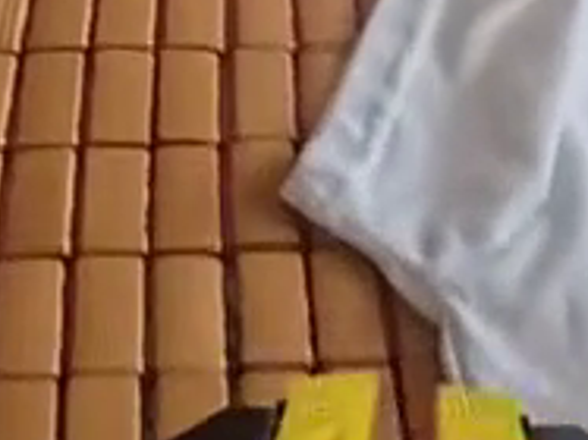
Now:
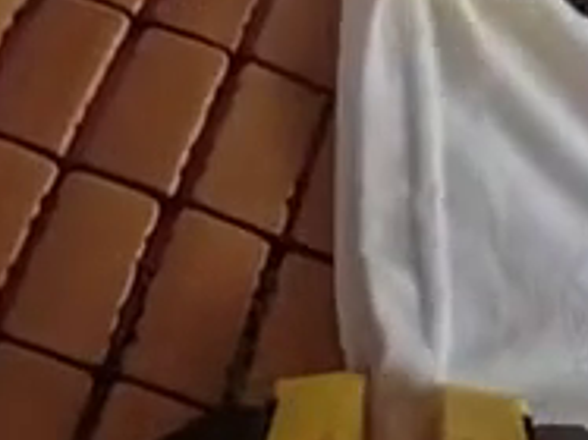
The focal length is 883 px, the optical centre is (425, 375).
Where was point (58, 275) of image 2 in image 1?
[15, 327]
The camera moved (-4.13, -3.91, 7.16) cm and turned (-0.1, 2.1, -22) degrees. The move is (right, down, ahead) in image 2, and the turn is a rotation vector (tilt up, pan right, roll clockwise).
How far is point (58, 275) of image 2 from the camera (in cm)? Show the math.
Same point in image 1: (15, 327)
Lens distortion: too large to triangulate
Estimated depth ~ 15.9 cm
